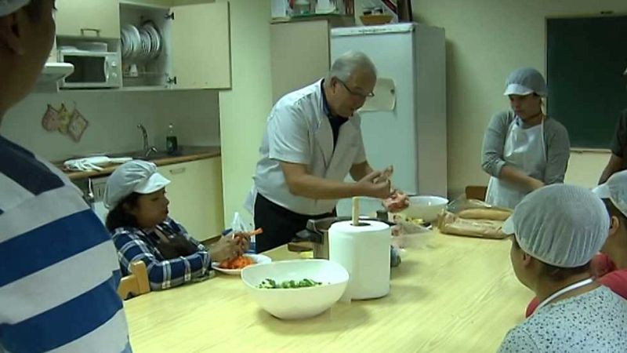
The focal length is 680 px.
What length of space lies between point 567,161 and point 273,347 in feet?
7.87

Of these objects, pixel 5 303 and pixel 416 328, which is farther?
pixel 416 328

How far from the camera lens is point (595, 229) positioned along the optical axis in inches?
54.6

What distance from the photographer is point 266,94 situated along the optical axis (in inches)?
205

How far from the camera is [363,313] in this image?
188cm

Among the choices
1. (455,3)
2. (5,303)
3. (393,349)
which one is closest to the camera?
(5,303)

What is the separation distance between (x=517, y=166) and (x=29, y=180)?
3.26m

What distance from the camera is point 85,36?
15.5 feet

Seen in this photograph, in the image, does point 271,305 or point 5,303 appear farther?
point 271,305

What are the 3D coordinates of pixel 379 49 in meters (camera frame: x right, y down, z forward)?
(0.42, -0.81, 4.34)

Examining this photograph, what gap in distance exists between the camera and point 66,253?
2.11ft

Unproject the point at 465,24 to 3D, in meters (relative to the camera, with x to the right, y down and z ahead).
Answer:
(1.03, -1.03, 4.61)

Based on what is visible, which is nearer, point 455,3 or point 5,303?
point 5,303

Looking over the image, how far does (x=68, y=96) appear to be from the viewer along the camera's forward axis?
5105 mm

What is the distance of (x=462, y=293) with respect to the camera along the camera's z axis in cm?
203

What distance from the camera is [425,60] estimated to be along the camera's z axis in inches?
172

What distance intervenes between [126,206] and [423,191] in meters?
2.50

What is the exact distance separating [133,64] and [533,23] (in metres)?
3.04

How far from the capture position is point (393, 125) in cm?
436

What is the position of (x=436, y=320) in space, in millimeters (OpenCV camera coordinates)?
(327, 383, 1811)

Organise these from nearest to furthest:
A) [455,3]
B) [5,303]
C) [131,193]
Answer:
[5,303]
[131,193]
[455,3]

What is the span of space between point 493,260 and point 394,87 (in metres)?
2.13

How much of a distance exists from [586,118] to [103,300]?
4.15 meters
